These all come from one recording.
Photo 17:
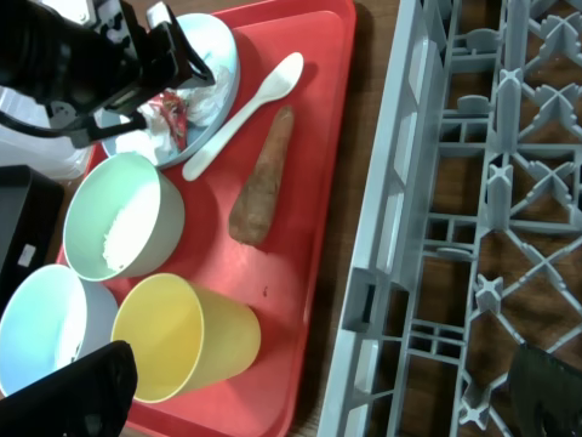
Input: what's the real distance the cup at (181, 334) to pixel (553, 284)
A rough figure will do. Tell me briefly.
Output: The distance is about 25 centimeters.
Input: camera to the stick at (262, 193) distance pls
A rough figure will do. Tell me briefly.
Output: Roughly 31 centimeters from the viewpoint.
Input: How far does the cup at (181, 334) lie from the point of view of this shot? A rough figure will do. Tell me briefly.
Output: Somewhere near 30 centimeters.
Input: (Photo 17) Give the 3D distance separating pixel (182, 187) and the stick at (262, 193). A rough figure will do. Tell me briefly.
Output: Best guess: 11 centimeters.
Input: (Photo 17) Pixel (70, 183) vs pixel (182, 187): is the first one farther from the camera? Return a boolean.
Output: True
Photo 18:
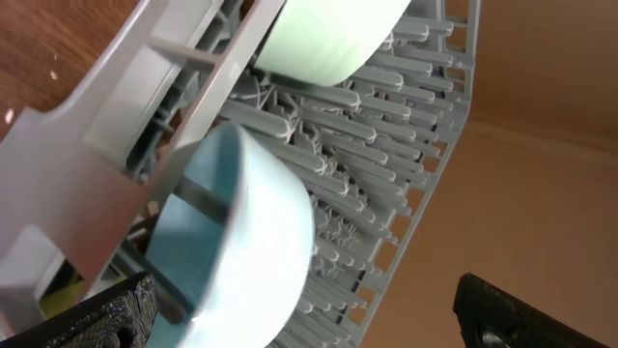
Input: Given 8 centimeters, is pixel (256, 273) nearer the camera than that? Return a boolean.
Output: False
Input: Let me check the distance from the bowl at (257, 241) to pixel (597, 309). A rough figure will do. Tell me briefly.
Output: Best guess: 72 centimeters.
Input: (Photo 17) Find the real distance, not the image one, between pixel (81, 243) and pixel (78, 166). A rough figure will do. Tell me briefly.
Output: 13 centimeters
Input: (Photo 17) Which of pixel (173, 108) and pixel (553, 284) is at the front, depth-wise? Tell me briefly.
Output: Pixel (553, 284) is closer.
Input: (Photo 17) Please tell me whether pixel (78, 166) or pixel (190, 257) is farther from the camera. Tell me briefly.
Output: Pixel (78, 166) is deeper.
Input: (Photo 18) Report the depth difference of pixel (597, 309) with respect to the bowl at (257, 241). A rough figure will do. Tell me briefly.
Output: My estimate is 44 centimeters.
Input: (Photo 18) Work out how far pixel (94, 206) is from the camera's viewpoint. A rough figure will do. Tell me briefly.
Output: I'd estimate 11 centimeters.
